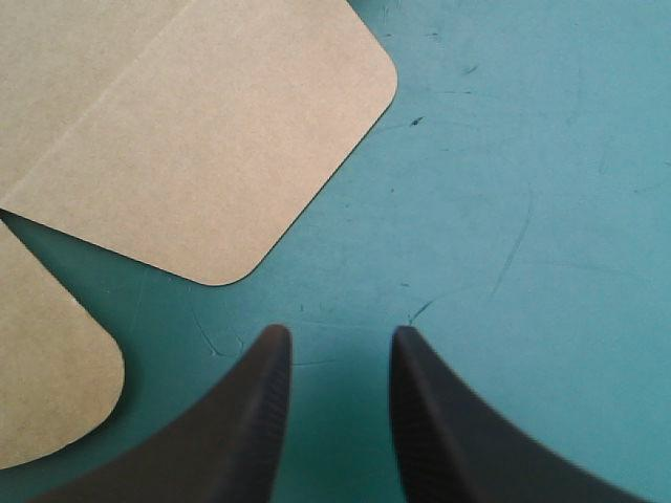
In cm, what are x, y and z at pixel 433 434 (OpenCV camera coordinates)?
(1.5, 3.2, 8.0)

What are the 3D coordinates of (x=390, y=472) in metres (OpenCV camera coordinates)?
(0.020, 0.086, 0.182)

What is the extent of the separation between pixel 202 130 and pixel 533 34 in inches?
5.70

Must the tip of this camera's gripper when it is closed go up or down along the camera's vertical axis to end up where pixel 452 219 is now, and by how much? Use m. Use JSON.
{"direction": "up", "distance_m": 0.035}

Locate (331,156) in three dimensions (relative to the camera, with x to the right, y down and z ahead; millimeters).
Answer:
(-1, -29, 211)

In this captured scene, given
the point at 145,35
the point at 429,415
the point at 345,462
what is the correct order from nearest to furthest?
the point at 429,415, the point at 345,462, the point at 145,35

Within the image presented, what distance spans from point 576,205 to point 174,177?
0.159m

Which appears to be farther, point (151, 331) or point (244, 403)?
point (151, 331)

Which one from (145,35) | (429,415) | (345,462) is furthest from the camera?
(145,35)

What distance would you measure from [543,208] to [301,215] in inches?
3.73

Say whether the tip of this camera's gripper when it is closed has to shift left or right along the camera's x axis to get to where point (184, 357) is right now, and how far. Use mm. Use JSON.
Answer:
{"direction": "left", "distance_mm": 58}

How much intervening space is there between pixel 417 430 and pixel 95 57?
207 millimetres

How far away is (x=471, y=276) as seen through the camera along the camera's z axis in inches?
7.77

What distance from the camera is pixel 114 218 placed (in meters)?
0.207

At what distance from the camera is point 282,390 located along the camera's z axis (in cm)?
10.9

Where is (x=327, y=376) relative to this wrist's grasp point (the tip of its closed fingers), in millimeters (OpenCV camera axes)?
(-4, 23, 68)

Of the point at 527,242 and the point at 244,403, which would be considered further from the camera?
the point at 527,242

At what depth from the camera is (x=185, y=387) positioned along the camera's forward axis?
19.2 centimetres

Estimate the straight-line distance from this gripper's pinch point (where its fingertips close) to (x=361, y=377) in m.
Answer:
0.072

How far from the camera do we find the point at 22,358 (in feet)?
0.633

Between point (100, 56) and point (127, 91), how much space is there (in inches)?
0.85

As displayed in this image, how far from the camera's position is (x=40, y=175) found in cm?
21.1

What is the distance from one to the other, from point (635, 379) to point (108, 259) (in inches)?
7.91

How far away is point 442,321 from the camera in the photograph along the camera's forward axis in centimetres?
19.4

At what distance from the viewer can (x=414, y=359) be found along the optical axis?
10.1 cm

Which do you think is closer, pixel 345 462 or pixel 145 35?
pixel 345 462

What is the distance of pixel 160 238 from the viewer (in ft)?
0.670
